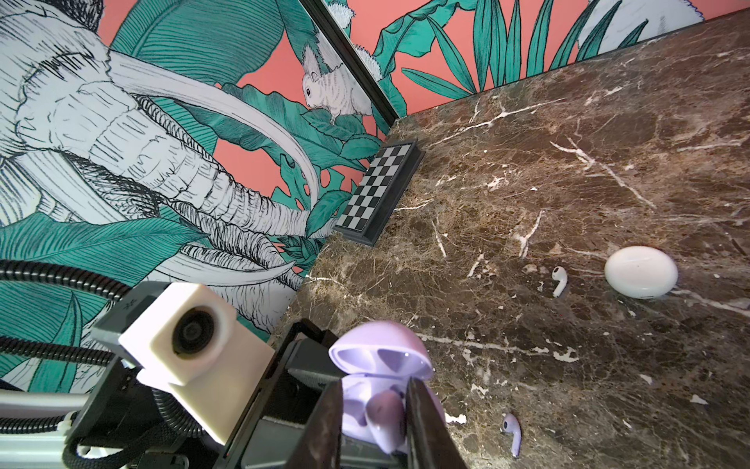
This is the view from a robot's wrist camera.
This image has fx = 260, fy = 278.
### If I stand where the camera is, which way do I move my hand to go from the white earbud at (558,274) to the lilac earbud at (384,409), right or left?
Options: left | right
left

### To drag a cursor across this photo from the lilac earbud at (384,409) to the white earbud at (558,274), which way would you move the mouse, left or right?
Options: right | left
right

